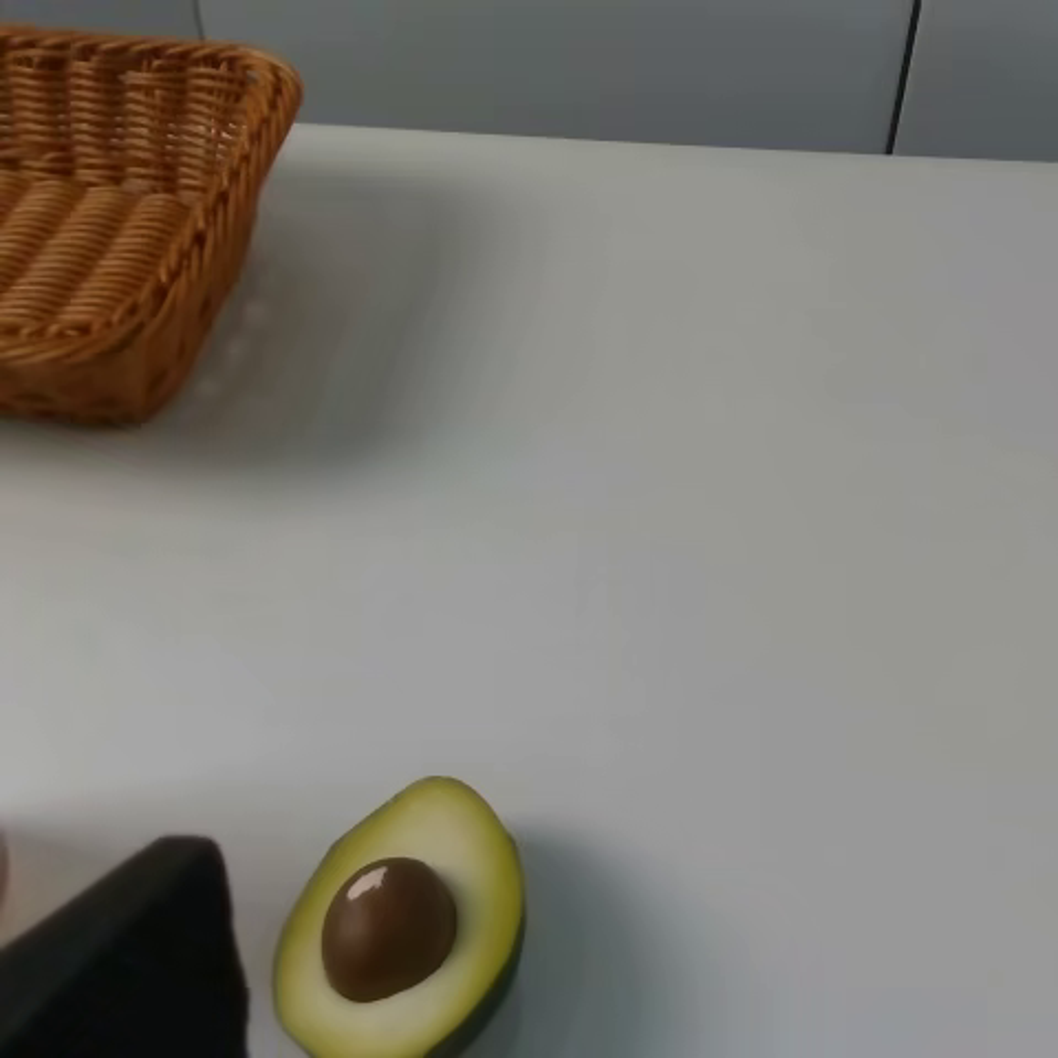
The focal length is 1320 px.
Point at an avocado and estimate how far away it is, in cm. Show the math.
Location: (404, 931)
Opposite edges: (289, 918), (523, 918)
Size in the image = 523 − 289 = 234 px
Real size ≈ 6.4 cm
Distance = focal length × real size ÷ size in the image = 1320 × 6.4 ÷ 234 = 36.1 cm
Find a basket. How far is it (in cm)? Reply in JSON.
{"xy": [139, 142], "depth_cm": 57.2}
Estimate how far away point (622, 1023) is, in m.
0.372
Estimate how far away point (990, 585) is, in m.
0.484
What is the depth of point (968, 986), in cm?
38.5
